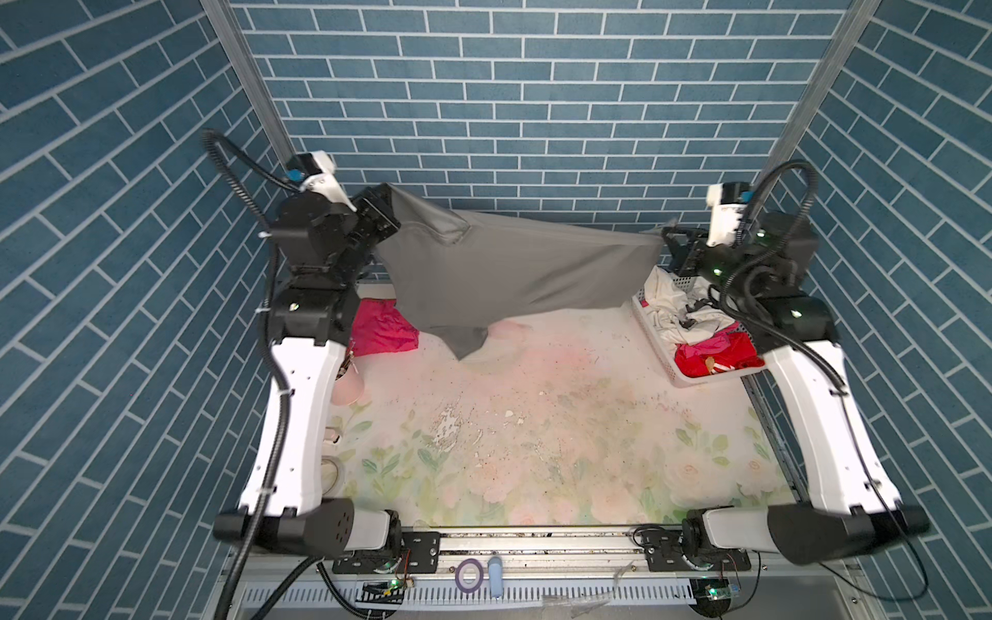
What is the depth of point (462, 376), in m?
1.019
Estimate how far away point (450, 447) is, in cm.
89.1
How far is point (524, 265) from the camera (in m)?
0.770
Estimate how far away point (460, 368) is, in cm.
104.0
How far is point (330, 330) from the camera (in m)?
0.431
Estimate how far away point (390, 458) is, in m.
0.877
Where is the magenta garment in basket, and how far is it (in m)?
(701, 347), 1.010 m
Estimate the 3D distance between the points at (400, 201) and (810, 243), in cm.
57.3
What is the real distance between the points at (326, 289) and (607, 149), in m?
0.750
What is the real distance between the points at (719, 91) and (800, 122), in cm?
20.7
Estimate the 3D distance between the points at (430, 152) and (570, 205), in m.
0.393
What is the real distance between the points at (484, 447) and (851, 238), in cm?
88.2
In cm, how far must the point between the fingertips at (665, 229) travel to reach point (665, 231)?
0.8
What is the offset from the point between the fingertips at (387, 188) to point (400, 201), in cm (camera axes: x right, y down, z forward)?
1.4, 1.6, 1.8
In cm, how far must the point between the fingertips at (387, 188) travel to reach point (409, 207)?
4.3
